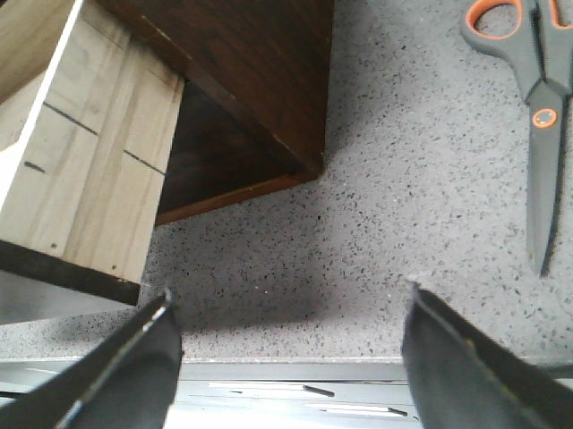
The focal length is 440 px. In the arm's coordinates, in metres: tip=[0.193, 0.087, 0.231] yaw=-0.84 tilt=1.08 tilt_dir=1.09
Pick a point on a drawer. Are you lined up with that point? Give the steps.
Drawer: at (90, 100)
Where the gripper would land if it went straight down: (451, 403)
Gap right in the picture ≈ -0.067 m
Gap up in the picture ≈ 0.093 m
Picture right, in the arm's axes = (cos(yaw), sin(yaw)) = (cos(-0.84), sin(-0.84)) = (0.667, -0.745)
Picture up, in the arm's axes = (-sin(yaw), cos(yaw)) = (0.745, 0.667)
Move = gap right × picture right + gap up × picture up = -0.067 × (0.667, -0.745) + 0.093 × (0.745, 0.667) = (0.025, 0.112) m
Goal = tip + move = (0.193, 0.087) + (0.025, 0.112) = (0.218, 0.199) m
Length of the move = √(0.025² + 0.112²) = 0.115 m
Lined up (within 0.02 m)? 0.115 ≥ 0.02, so no
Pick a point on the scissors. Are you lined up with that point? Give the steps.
Scissors: at (538, 48)
Where the gripper would land if it went straight down: (451, 403)
Gap right in the picture ≈ 0.091 m
Gap up in the picture ≈ 0.169 m
Picture right, in the arm's axes = (cos(yaw), sin(yaw)) = (cos(-0.84), sin(-0.84)) = (0.667, -0.745)
Picture up, in the arm's axes = (-sin(yaw), cos(yaw)) = (0.745, 0.667)
Move = gap right × picture right + gap up × picture up = 0.091 × (0.667, -0.745) + 0.169 × (0.745, 0.667) = (0.187, 0.045) m
Goal = tip + move = (0.193, 0.087) + (0.187, 0.045) = (0.380, 0.132) m
Length of the move = √(0.187² + 0.045²) = 0.192 m
Lined up (within 0.02 m)? 0.192 ≥ 0.02, so no
